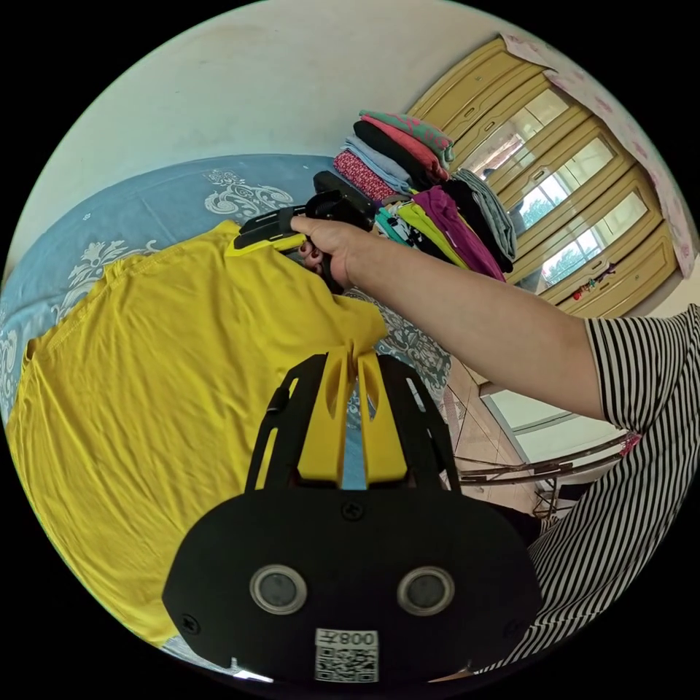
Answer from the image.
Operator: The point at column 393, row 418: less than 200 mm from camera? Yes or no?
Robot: Yes.
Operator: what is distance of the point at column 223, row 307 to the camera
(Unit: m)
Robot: 0.276 m.
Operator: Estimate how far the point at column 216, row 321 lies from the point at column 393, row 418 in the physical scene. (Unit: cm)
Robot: 29.7 cm.
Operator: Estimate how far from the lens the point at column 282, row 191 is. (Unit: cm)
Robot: 51.8 cm.
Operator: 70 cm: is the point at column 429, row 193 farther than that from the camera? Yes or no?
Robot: No.
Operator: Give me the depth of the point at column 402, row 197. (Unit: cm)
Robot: 72.2 cm.
